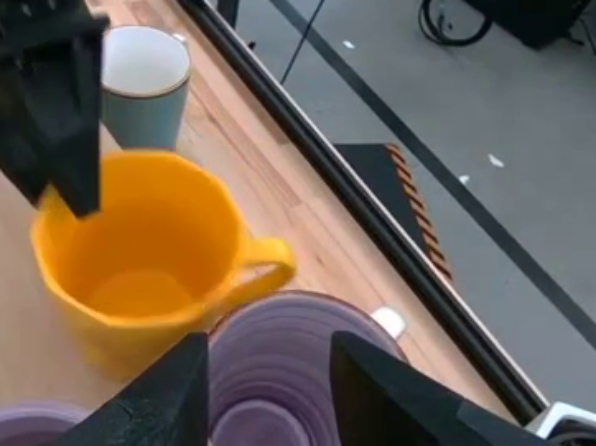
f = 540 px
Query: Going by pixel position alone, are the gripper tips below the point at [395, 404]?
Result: No
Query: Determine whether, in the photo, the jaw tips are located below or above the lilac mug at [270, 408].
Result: Above
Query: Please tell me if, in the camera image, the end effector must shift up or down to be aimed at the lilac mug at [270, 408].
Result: Down
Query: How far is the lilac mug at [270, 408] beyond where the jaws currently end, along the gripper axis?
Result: 4.6 inches
